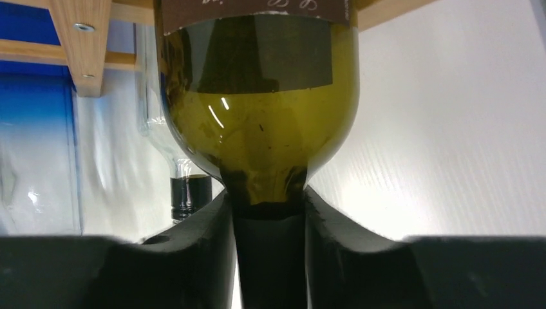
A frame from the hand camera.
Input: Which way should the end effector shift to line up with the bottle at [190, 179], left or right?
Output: I'm going with left.
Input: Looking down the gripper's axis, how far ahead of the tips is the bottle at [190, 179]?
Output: 26 millimetres or so.
